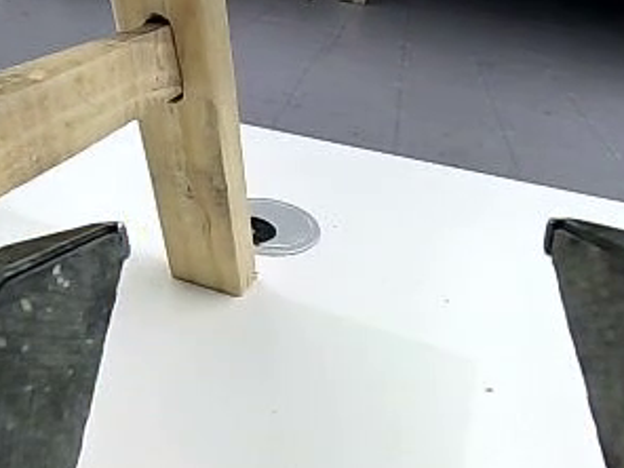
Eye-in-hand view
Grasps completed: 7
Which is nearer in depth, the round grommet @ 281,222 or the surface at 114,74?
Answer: surface at 114,74
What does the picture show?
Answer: It shows a wooden post and bar on a white surface, seen between two dark gripper fingers.
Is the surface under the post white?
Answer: Yes, the post is on a white surface.
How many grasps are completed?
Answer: 7 grasps have been completed.
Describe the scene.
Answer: Two dark gripper fingers reach in from the left and right over a white surface. A wooden post with a bar joined to it stands on the left, partly hiding a round grey fitting with a dark centre. Grey flooring is visible beyond the white surface.
